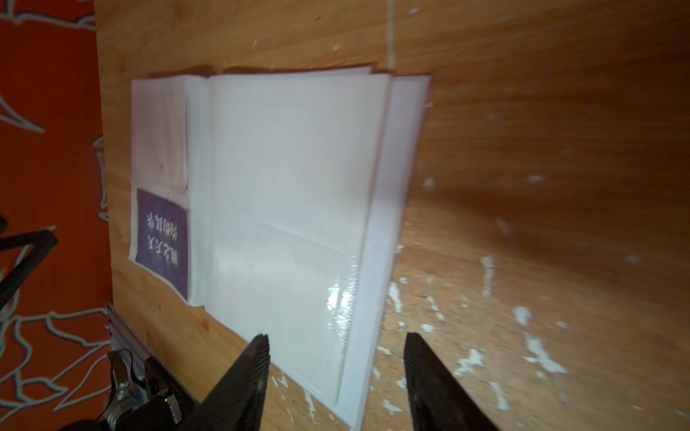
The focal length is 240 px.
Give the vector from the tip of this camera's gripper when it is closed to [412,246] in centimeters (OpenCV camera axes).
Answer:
(4.7, -2.9, 5.8)

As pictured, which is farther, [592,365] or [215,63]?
[215,63]

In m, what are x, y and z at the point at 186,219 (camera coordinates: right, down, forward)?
(-0.174, 0.010, 0.278)

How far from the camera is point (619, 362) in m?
0.11

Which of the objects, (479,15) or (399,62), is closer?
(479,15)

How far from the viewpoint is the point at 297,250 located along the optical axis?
202 mm

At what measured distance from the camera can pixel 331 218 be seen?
0.18 meters

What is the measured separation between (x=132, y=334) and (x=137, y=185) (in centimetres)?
29.3

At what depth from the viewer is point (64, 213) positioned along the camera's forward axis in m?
0.46

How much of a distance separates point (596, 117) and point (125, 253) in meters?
0.60

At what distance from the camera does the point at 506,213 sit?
0.412 feet

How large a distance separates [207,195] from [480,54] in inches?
10.27

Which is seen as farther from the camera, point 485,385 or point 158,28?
point 158,28

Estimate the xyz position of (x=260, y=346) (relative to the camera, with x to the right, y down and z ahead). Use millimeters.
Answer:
(-28, 46, 87)

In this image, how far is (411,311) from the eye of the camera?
0.16 m

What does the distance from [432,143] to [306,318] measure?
0.525 feet

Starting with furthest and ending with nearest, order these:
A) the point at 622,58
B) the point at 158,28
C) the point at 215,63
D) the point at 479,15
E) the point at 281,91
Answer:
the point at 158,28
the point at 215,63
the point at 281,91
the point at 479,15
the point at 622,58

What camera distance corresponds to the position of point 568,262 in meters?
0.11

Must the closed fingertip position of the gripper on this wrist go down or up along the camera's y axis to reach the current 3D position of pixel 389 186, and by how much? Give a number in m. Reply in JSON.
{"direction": "up", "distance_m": 0.065}

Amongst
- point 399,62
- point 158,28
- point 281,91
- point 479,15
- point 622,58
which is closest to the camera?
point 622,58

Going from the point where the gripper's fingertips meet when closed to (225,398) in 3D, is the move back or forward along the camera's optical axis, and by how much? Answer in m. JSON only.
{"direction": "back", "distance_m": 0.030}

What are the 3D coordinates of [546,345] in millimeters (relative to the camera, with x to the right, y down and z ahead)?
(105, 63, 121)

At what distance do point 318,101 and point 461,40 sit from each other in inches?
3.75

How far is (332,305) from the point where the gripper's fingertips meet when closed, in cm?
9.6

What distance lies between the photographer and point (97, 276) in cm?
50.8

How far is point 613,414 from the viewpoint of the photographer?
0.361ft

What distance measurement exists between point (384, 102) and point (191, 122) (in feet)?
0.71
